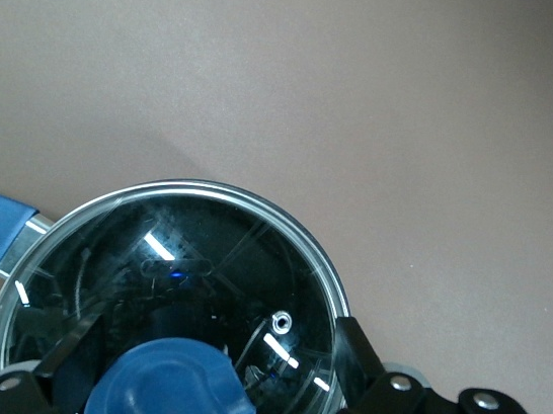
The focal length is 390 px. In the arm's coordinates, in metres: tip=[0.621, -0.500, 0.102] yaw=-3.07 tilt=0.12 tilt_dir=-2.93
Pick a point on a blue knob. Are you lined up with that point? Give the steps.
Blue knob: at (172, 379)
Where the gripper would land: (221, 323)
Offset right in the image ≈ -0.019 m
Offset up in the image ≈ -0.007 m
Image right, in the arm's axes = (cos(yaw), sin(yaw)) = (cos(-3.07), sin(-3.07)) = (-0.997, -0.072)
Image up, in the arm's axes = (-sin(yaw), cos(yaw)) = (0.072, -0.997)
Move = offset right * image right + offset up * image up = -0.019 * (-0.997, -0.072) + (-0.007) * (0.072, -0.997) = (0.018, 0.008) m
Goal = tip + move = (0.621, -0.500) + (0.018, 0.008) = (0.639, -0.492) m
Distance to move = sqrt(0.018^2 + 0.008^2) = 0.01970 m
Lined up (within 0.02 m)? 0.01970 < 0.02, so yes
